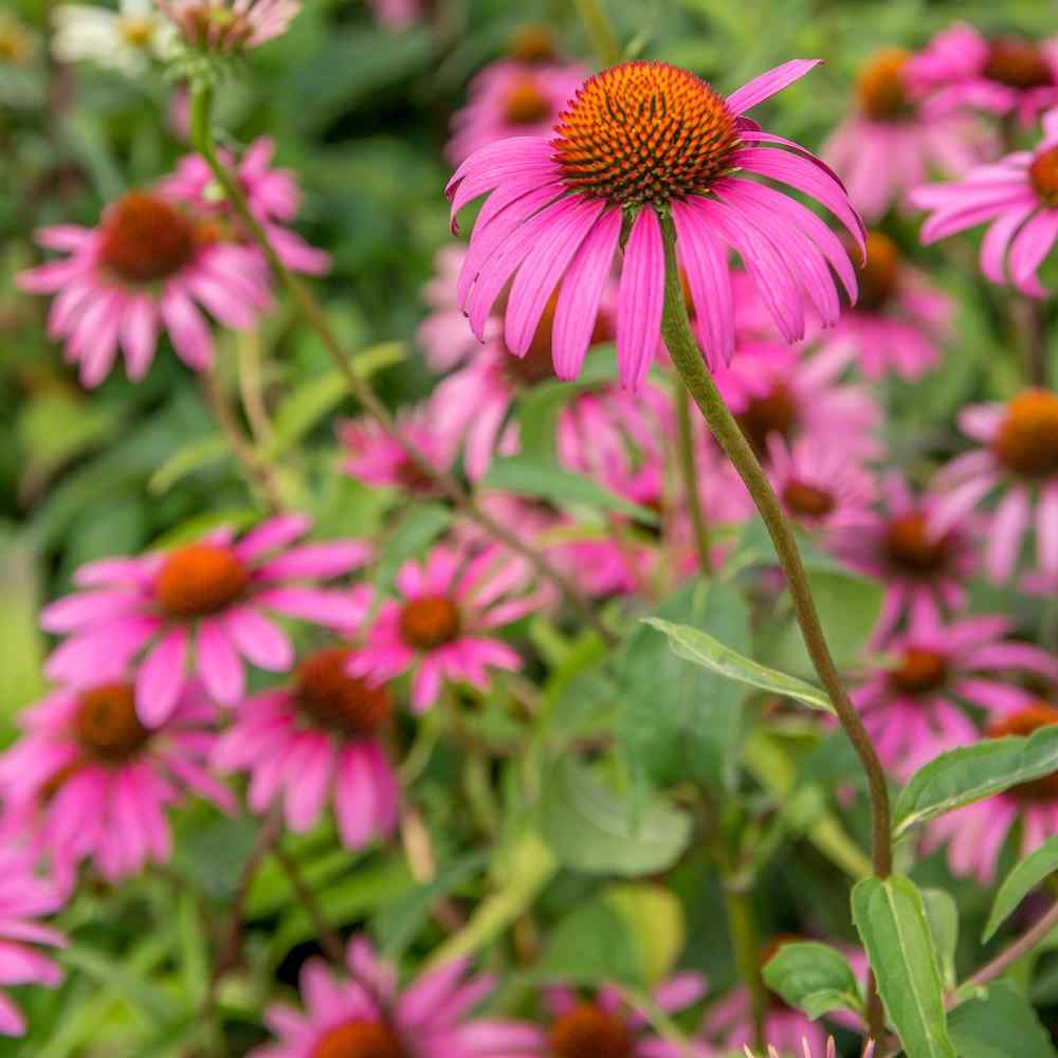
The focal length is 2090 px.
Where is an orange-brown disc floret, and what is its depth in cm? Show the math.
Pixel: (645, 134)
Edges: (552, 141), (736, 128)
Span in the image = √((736 − 552)² + (141 − 128)²) = 184 px
Physical span ≈ 3.4 cm
Distance = focal length × physical span / span in the image = 2090 × 3.4 / 184 = 38.6 cm
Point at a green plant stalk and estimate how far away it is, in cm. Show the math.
Pixel: (782, 546)
Edges: (661, 222), (877, 1035)
Span in the image = √((877 − 661)² + (1035 − 222)²) = 841 px
Physical span ≈ 14.2 cm
Distance = focal length × physical span / span in the image = 2090 × 14.2 / 841 = 35.3 cm
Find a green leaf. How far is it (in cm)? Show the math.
Pixel: (688, 693)
Edges: (671, 782), (698, 579)
Span in the image = √((698 − 671)² + (782 − 579)²) = 205 px
Physical span ≈ 4.6 cm
Distance = focal length × physical span / span in the image = 2090 × 4.6 / 205 = 46.9 cm
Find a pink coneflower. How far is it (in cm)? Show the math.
Pixel: (628, 187)
Edges: (470, 241), (844, 194)
Span in the image = √((844 − 470)² + (241 − 194)²) = 377 px
Physical span ≈ 6.7 cm
Distance = focal length × physical span / span in the image = 2090 × 6.7 / 377 = 37.1 cm
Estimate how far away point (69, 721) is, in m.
0.612
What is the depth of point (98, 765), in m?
0.605
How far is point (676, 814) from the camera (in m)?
0.558
